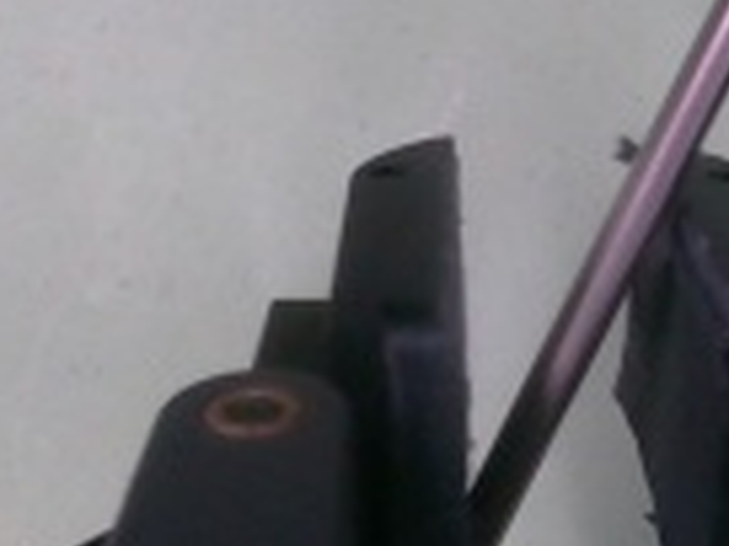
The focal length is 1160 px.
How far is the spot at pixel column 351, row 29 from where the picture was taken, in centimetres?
~16.5 cm
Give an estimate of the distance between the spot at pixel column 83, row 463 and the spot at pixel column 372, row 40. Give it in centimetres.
~7.0 cm
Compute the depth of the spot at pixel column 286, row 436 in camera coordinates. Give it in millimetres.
~73 mm
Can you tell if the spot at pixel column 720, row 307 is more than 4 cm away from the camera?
yes
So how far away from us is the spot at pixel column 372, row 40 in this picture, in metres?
~0.164 m
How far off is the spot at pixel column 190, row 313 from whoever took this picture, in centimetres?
~15.9 cm
